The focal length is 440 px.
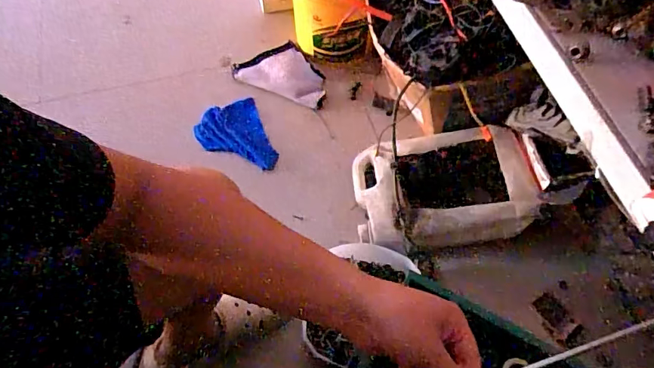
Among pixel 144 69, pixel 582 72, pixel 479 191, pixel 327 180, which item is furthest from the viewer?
pixel 144 69

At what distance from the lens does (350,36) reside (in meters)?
1.079

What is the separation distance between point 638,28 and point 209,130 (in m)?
0.869

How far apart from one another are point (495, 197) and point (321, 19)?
56.3cm

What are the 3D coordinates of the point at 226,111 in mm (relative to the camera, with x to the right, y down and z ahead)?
(-250, -182, 1110)

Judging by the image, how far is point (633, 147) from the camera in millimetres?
543

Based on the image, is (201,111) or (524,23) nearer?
(524,23)

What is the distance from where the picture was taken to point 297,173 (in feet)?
3.480

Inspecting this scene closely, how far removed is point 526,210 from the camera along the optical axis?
0.860m

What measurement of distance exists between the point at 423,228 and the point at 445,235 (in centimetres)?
5.1

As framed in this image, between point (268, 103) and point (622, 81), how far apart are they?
75.9cm

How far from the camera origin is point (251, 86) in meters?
1.130

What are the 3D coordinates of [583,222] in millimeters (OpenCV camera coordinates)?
(475, 71, 822)

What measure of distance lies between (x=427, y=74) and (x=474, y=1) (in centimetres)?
15.5

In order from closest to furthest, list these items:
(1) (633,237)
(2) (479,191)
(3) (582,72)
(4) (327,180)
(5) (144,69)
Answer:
(3) (582,72)
(1) (633,237)
(2) (479,191)
(4) (327,180)
(5) (144,69)

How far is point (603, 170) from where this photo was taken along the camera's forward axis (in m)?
0.563

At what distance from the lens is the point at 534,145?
876mm

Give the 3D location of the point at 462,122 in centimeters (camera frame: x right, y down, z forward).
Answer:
(28.6, -13.0, 93.8)

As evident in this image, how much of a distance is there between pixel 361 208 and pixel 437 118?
257 mm

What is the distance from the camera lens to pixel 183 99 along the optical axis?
3.693ft

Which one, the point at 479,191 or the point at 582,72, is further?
the point at 479,191

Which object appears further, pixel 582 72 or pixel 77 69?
pixel 77 69

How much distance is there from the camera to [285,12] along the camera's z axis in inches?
49.06
